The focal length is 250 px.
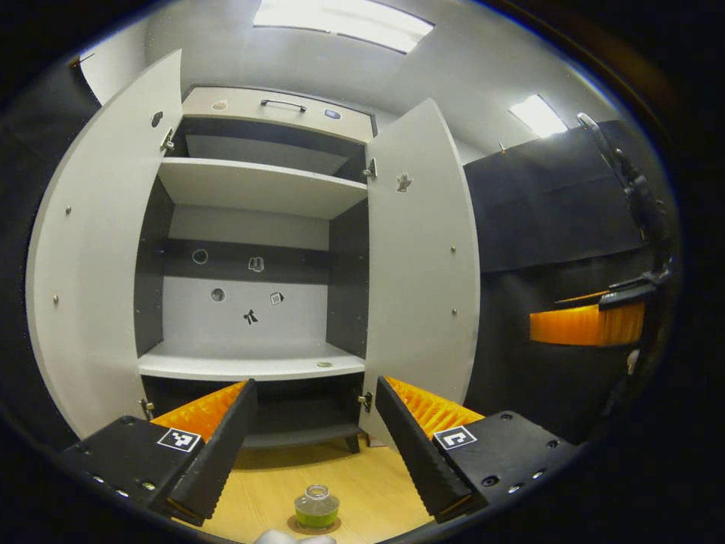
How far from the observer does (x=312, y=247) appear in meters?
0.72

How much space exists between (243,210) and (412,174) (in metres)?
0.47

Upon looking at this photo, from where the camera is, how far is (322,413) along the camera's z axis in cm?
53.2

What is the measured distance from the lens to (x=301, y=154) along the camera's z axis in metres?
0.57

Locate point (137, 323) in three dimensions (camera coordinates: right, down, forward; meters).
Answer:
(-0.404, 0.109, 0.296)

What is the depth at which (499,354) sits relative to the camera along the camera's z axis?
0.94 m

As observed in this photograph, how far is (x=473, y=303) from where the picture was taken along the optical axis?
286 mm

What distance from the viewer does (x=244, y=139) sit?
0.46m

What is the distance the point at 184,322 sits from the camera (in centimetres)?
50.6

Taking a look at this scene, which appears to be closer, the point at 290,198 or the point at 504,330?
the point at 290,198

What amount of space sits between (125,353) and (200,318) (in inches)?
13.07

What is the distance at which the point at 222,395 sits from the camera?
106 mm

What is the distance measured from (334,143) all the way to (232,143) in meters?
0.26

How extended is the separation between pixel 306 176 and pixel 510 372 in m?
1.17

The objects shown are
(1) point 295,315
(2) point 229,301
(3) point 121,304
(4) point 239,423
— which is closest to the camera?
(4) point 239,423

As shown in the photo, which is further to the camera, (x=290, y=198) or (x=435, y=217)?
(x=290, y=198)

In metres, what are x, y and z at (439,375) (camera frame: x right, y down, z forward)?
(0.117, 0.167, 0.313)

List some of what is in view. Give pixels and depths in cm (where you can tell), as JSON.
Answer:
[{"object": "open cabinet", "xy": [257, 249], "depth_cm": 62.7}, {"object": "counter", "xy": [355, 476]}]
